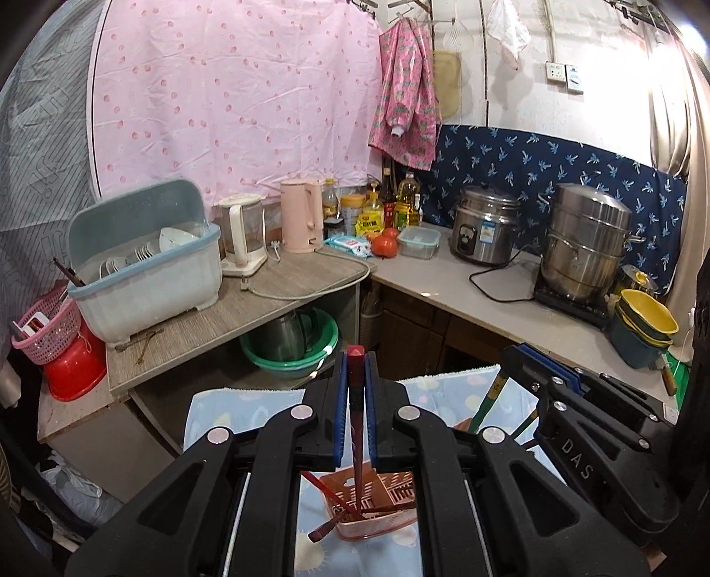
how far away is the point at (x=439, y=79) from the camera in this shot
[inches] 39.7
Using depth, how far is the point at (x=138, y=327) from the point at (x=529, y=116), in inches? 61.2
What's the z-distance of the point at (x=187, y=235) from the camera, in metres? 0.610
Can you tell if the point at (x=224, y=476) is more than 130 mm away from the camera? nope
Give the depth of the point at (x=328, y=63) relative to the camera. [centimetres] 82.6
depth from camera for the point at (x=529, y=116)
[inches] 32.8
